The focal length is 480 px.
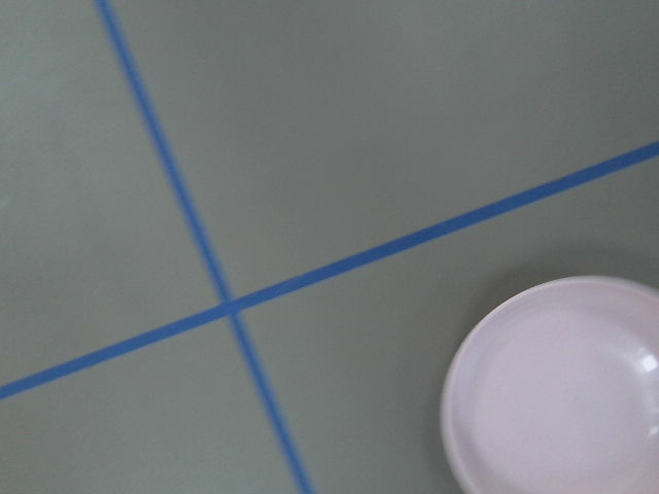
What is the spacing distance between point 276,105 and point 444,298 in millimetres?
193

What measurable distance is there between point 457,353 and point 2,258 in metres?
0.372

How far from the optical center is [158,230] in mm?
378

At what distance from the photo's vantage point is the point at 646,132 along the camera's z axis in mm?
336

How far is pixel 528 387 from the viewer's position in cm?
33.7

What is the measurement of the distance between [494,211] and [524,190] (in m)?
0.026

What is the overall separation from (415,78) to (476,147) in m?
0.068

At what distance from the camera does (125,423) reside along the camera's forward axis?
1.272 ft

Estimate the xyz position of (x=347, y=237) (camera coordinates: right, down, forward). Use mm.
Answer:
(14, -9, 362)

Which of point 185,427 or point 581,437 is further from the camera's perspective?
point 185,427

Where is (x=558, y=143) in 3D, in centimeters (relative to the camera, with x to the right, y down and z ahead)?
(16.4, -7.6, 34.3)

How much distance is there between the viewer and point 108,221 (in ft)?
1.255

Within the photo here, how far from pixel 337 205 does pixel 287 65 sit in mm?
113

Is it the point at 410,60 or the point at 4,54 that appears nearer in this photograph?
the point at 410,60

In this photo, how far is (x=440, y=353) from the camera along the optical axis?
358mm

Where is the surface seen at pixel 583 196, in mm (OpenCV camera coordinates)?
(182, -38, 342)

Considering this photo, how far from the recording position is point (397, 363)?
1.185 feet

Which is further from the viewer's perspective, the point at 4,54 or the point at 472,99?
the point at 4,54

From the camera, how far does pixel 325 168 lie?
0.362m

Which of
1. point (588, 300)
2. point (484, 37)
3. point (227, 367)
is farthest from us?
point (227, 367)

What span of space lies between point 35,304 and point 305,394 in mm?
234

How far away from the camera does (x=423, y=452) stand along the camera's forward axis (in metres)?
0.362

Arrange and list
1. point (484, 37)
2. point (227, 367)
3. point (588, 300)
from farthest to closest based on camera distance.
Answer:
point (227, 367) > point (484, 37) > point (588, 300)
